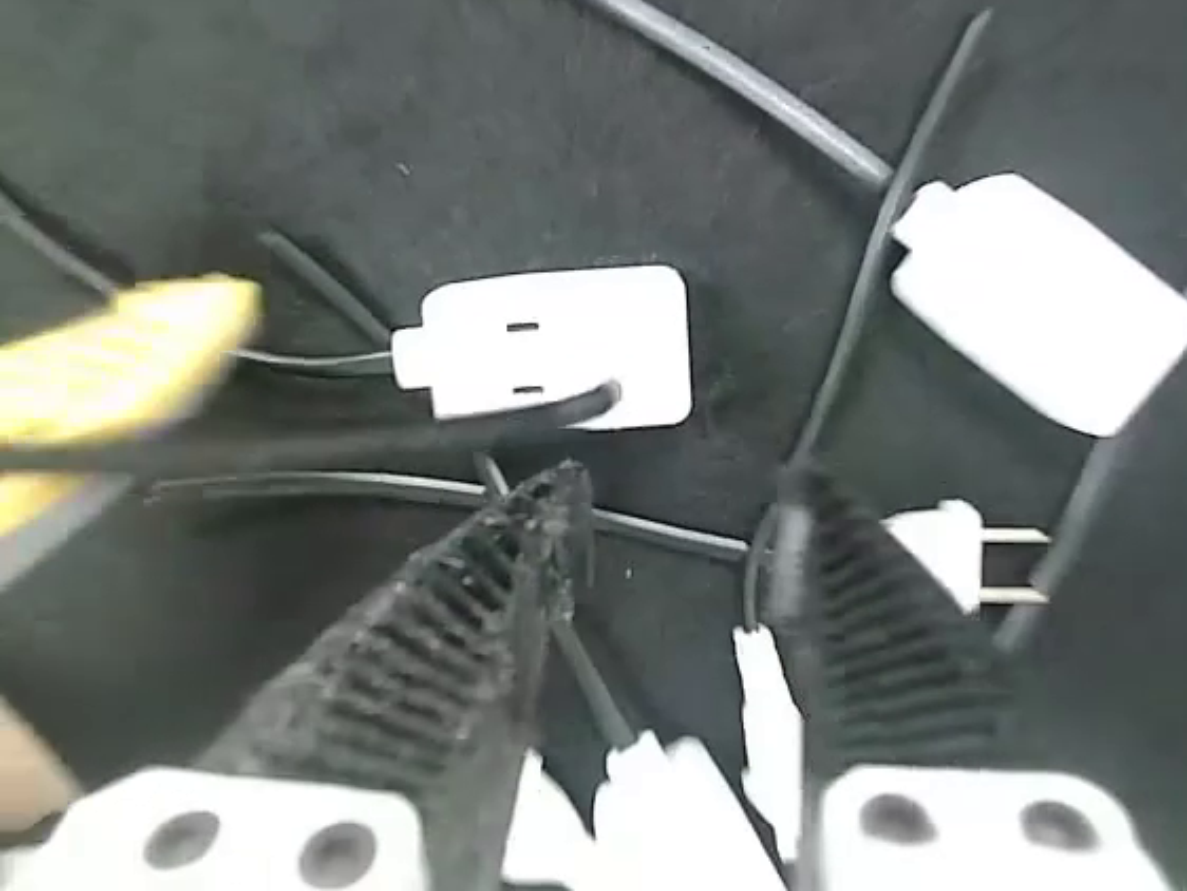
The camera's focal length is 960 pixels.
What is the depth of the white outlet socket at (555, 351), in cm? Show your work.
Actual span: about 5.7 cm
Opposite edges: (391, 362), (690, 343)
Span in the image = sqrt((690 - 391)^2 + (362 - 343)^2) = 300 px
Distance = focal length * actual span / span in the image = 960 * 5.7 / 300 = 18.2 cm
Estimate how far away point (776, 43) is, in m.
0.196
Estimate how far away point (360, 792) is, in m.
0.081
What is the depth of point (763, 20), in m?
0.195
